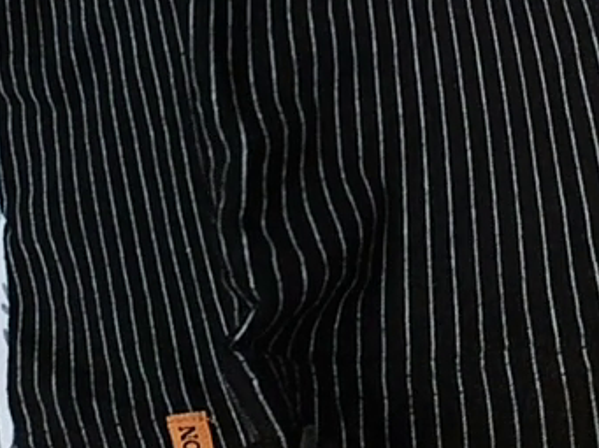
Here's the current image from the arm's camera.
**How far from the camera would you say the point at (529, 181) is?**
5.5 inches

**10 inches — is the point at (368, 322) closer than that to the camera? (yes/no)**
yes

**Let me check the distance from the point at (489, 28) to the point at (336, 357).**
3.6 inches

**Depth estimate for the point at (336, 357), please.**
5.4 inches

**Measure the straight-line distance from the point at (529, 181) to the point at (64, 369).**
5.0 inches

